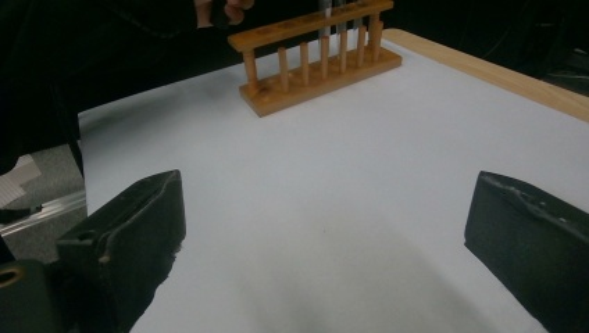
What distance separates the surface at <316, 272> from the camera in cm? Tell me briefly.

From where the picture was taken, the surface at <316, 272> is about 23 cm away.

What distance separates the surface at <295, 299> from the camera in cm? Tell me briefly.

From where the picture was taken, the surface at <295, 299> is about 22 cm away.

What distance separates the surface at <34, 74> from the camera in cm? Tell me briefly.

From where the picture was taken, the surface at <34, 74> is about 31 cm away.

